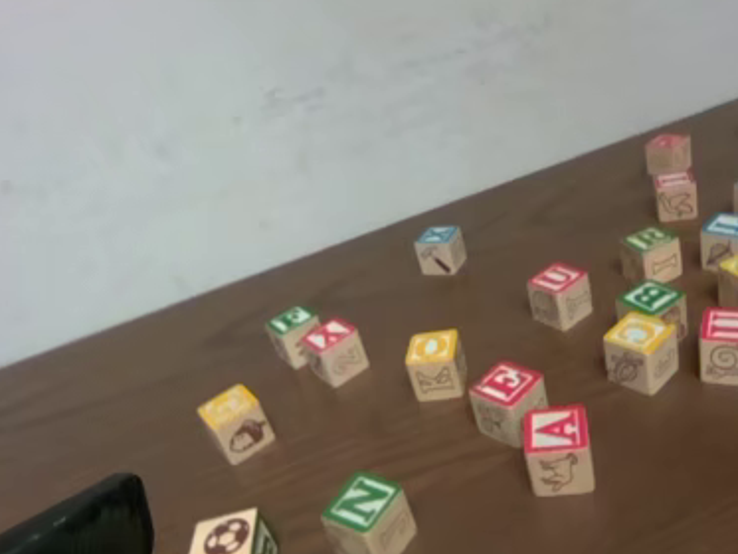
Input: Guess how far the spot at (x=477, y=341) is from the lens.
Output: Approximately 16.9 in
Input: I'd like the distance from the camera to the spot at (x=673, y=353).
Output: Approximately 13.2 in
Input: Going by depth from the camera, is the spot at (x=624, y=428) the nearer one relative to the spot at (x=24, y=145)? Yes or no?
Output: Yes
Input: Are the camera and the spot at (x=115, y=347) separated by more than 30 in? Yes or no?
Output: No
